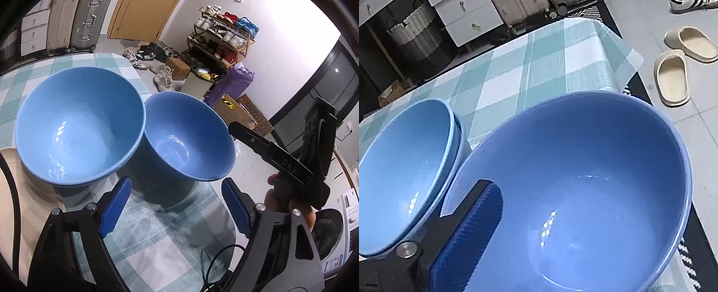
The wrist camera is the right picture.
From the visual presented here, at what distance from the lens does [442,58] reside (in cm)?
224.1

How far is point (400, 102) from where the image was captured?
2.546 feet

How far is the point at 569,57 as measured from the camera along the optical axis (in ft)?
1.658

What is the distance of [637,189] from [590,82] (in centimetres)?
22.8

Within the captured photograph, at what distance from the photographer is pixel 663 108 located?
100.4 cm

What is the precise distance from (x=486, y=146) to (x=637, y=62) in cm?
46.4

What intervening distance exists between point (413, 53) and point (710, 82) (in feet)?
6.634

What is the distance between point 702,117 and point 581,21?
0.570 metres

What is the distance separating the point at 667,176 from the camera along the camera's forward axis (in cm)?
20.2

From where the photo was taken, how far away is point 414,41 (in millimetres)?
2081

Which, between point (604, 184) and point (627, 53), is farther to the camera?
point (627, 53)

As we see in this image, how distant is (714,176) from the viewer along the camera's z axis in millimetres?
757

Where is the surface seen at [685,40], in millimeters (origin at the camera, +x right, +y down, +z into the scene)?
(605, -438, 1136)

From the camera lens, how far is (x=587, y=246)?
0.252 m

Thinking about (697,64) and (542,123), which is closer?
(542,123)

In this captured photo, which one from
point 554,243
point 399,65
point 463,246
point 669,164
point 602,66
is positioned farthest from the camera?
point 399,65

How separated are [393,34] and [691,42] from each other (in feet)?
6.636

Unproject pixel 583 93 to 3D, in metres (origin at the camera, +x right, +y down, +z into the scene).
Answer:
(0.038, -0.045, 0.262)

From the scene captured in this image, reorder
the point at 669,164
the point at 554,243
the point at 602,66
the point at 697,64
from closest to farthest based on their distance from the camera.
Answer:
the point at 669,164
the point at 554,243
the point at 602,66
the point at 697,64

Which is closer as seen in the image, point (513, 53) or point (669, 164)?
point (669, 164)

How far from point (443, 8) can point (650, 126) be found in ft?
6.808

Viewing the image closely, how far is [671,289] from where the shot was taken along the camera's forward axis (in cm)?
21.9

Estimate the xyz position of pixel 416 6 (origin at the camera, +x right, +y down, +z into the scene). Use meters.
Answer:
(-1.038, -1.028, 2.180)
